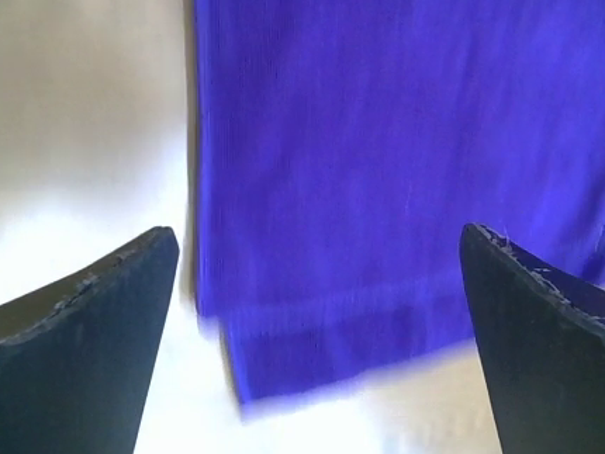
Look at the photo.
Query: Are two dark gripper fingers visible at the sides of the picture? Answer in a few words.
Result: Yes, two are visible.
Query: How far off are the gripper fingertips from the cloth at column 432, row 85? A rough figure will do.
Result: 6 in.
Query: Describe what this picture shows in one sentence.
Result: A blurry, vivid blue-purple cloth lies on a pale surface, with a dark gripper finger at each side of the view.
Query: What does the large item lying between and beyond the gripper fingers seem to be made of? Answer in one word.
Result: Fabric
